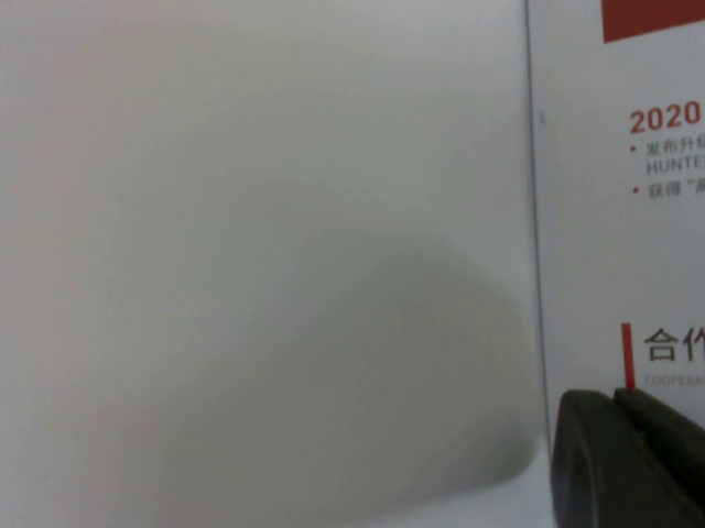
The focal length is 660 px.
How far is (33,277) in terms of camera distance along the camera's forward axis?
100 mm

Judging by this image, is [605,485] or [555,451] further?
[555,451]

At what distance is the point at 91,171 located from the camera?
107mm

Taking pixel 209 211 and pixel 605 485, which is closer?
pixel 605 485

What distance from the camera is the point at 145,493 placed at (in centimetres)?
10.2

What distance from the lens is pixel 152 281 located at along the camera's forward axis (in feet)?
0.352

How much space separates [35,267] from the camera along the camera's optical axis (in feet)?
0.329

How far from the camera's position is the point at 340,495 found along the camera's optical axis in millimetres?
116

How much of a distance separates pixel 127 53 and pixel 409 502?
93 mm

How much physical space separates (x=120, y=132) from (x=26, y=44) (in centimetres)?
1.9

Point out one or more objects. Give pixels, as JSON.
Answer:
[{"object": "blank white sheet", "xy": [275, 220]}]

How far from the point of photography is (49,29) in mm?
107

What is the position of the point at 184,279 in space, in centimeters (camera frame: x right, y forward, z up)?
(-2.7, 11.0, -0.1)

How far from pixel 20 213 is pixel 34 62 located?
0.081 feet

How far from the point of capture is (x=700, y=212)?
0.379ft

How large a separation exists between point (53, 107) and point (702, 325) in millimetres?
112

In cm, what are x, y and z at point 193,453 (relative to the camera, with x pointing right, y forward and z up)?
(-2.5, 10.6, -2.9)
